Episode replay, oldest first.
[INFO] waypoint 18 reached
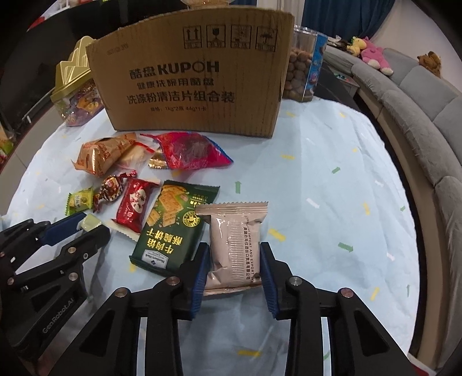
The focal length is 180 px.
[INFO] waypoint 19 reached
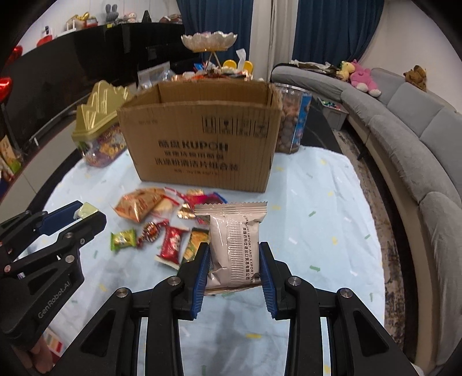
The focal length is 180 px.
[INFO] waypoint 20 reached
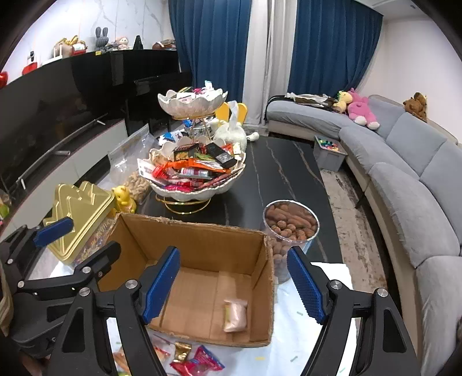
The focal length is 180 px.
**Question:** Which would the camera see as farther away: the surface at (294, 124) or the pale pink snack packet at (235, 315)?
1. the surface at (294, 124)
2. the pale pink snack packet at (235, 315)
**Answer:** 1

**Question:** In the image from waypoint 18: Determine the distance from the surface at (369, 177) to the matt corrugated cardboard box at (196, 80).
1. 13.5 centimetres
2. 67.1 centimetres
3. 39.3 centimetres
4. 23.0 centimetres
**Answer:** 4

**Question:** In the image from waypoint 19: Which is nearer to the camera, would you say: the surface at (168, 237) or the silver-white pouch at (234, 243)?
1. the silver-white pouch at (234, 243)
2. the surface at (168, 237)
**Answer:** 1

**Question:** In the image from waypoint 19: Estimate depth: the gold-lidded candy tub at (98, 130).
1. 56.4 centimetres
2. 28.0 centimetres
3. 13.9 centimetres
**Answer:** 2

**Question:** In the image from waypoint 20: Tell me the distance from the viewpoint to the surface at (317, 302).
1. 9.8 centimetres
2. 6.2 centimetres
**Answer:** 2

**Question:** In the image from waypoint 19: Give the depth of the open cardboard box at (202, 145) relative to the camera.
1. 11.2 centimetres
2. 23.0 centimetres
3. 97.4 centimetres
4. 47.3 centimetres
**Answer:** 2

